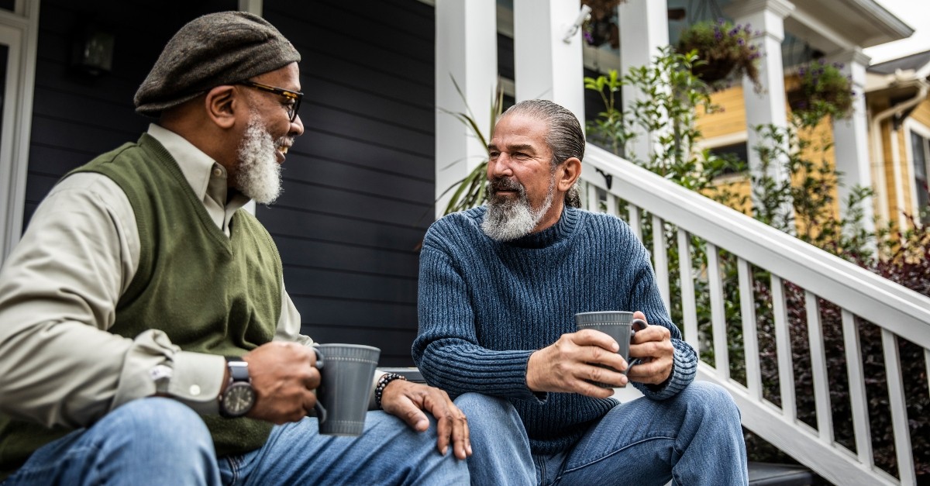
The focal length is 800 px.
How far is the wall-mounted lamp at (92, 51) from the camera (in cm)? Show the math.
Opposite edges: (92, 27), (92, 76)
Actual size ≈ 24.3 cm
Size in the image = 76 - 27 = 49 px
Depth = focal length · actual size / size in the image = 800 · 24.3 / 49 = 396.7 cm
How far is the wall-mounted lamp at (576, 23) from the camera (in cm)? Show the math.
Opposite edges: (589, 6), (564, 43)
Actual size ≈ 18.6 cm
Size in the image = √((589 - 564)² + (43 - 6)²) = 45 px
Depth = focal length · actual size / size in the image = 800 · 18.6 / 45 = 330.7 cm
